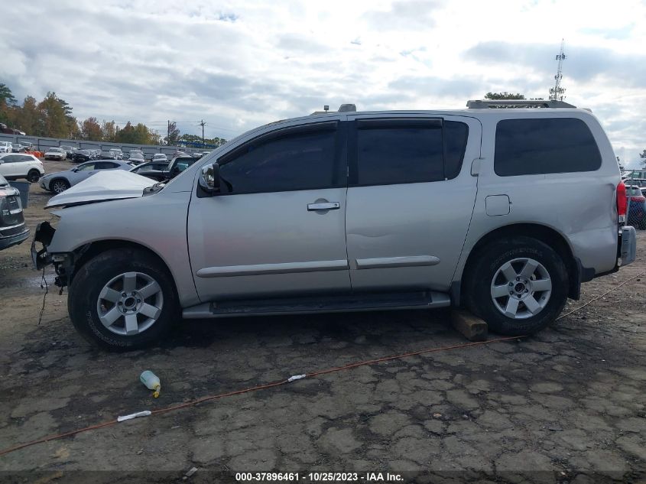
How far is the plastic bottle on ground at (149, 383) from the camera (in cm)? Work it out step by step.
Edge pixels: (141, 372), (159, 395)
True span: about 19.7 cm
Span in the image = sqrt((159 - 141)^2 + (395 - 372)^2) = 29 px
Focal length: about 560 px
Distance from the camera = focal length * true span / span in the image = 560 * 19.7 / 29 = 380.4 cm
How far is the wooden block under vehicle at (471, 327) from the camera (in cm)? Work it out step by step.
Edge pixels: (451, 317), (487, 335)
True span: about 33.5 cm
Span in the image = sqrt((487 - 451)^2 + (335 - 317)^2) = 40 px
Distance from the camera = focal length * true span / span in the image = 560 * 33.5 / 40 = 469.0 cm
